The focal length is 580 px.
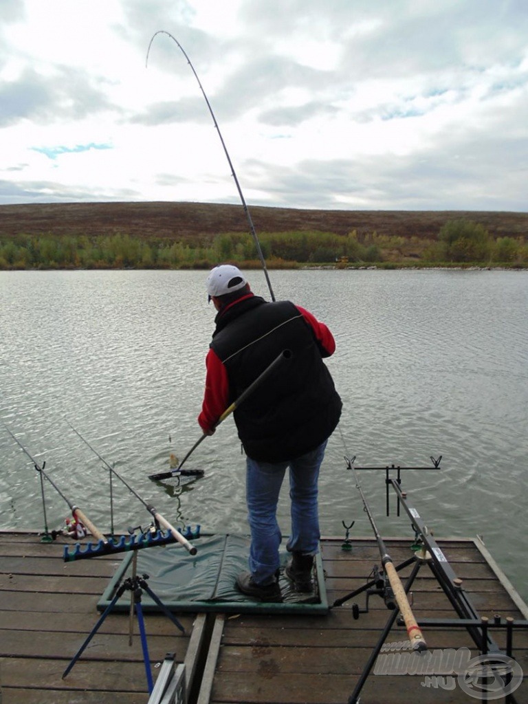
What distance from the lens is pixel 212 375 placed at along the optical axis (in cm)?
320

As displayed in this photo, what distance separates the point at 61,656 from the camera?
3139 mm

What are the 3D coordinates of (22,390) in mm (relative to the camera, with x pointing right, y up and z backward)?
(-4796, -757, -11469)

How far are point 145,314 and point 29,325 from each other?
456cm

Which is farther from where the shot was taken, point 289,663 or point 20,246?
point 20,246

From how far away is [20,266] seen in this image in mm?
62500

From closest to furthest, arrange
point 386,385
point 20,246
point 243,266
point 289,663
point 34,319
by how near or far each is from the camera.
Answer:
point 289,663
point 386,385
point 34,319
point 243,266
point 20,246

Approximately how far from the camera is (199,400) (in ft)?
35.1

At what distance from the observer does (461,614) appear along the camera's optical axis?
2641mm

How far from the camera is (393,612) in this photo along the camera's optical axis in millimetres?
2596

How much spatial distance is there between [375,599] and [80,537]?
7.59ft

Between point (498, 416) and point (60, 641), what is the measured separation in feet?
27.6

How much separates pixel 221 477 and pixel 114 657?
15.2 feet

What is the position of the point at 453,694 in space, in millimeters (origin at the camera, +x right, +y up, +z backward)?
(939, -1699, -2865)

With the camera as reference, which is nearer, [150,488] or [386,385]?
[150,488]

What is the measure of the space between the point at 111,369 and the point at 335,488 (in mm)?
7379

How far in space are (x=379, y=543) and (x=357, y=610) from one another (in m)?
0.55

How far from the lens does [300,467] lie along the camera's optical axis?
3412mm

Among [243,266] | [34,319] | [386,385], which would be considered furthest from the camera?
[243,266]

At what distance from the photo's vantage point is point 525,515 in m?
6.66

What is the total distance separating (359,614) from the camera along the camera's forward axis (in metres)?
3.42

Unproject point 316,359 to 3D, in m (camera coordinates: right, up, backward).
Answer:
(0.30, -0.04, -3.26)

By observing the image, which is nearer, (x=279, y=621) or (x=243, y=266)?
(x=279, y=621)
